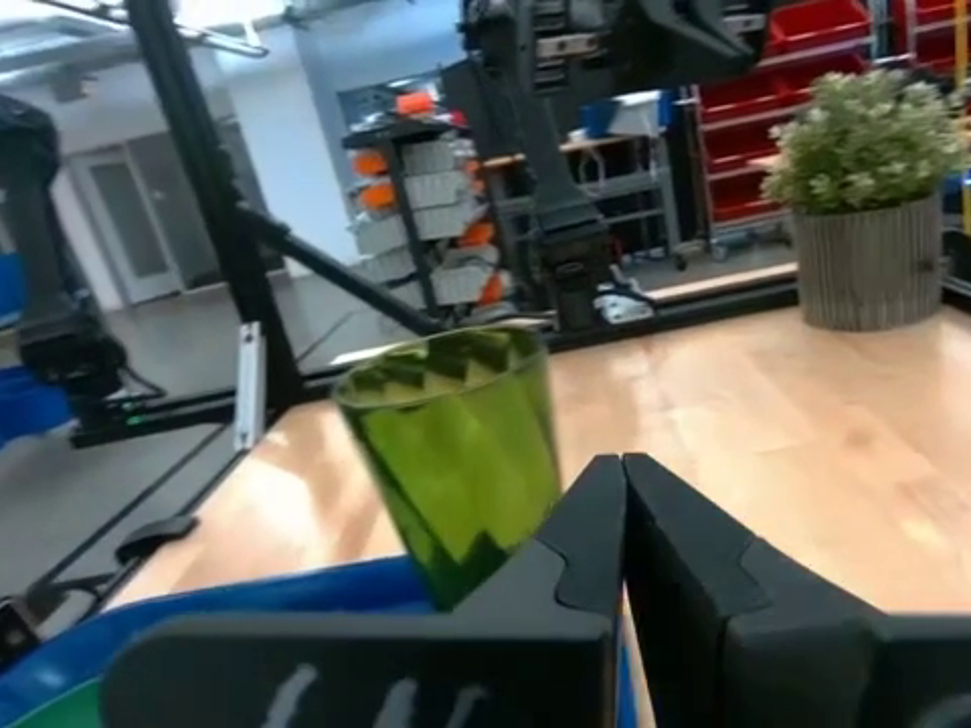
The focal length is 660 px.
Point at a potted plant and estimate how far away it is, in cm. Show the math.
Location: (870, 144)
Endpoints: (836, 328), (886, 71)
Size in the image = sqrt((886 - 836)**2 + (328 - 71)**2) = 262 px
True size ~ 22.3 cm
Distance from the camera = focal length * true size / size in the image = 660 * 22.3 / 262 = 56.2 cm
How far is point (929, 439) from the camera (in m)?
0.386
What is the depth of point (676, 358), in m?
0.564
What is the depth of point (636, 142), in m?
3.496
